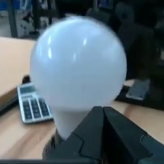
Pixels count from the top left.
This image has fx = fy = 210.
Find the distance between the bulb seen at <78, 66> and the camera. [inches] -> 4.3 inches
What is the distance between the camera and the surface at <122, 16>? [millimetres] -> 203 millimetres
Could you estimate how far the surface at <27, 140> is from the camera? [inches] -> 19.1 inches
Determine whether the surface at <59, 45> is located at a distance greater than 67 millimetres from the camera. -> yes
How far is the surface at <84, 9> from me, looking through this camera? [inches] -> 9.3 inches
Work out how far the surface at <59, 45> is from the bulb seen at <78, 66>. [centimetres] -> 1.5 centimetres
